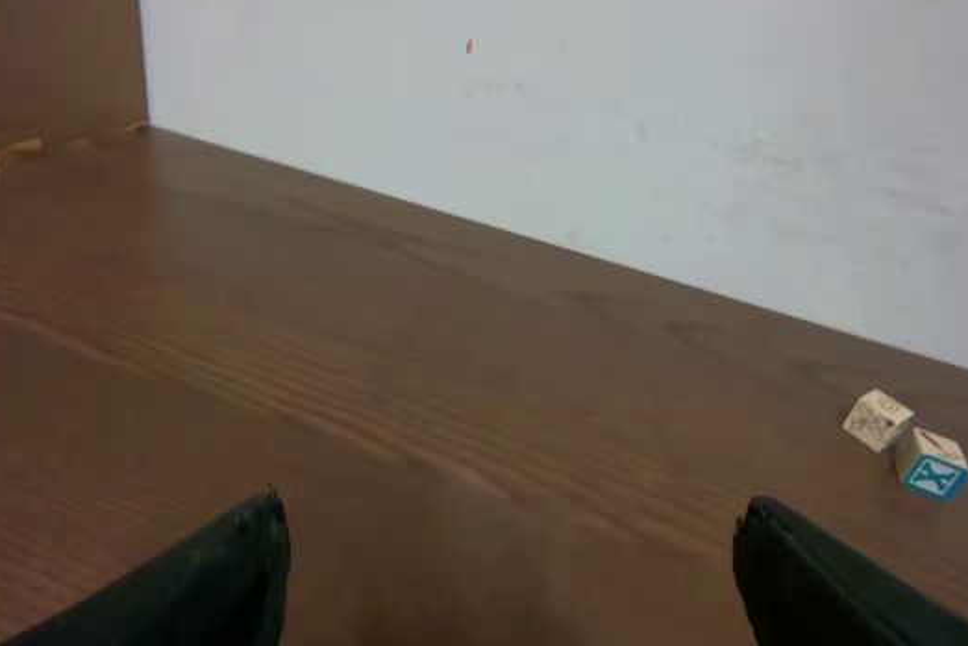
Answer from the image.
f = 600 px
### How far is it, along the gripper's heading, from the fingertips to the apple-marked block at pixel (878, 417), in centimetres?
I'd say 28.2 centimetres.

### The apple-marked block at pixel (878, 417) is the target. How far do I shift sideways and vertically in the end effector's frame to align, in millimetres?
It's 261 millimetres right and 183 millimetres down.

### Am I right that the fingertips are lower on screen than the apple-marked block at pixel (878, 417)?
Yes.

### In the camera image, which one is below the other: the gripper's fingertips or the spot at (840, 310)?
In the camera image, the gripper's fingertips are below the spot at (840, 310).

